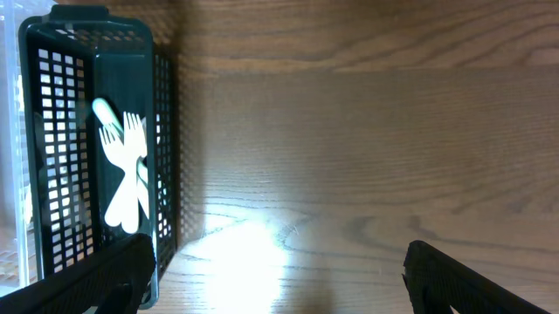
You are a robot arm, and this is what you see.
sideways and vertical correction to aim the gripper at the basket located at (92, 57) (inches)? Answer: 8.9 inches left, then 1.5 inches up
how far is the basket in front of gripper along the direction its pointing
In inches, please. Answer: ~11.3 inches
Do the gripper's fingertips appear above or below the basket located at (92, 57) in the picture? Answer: below
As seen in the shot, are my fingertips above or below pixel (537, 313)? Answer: above
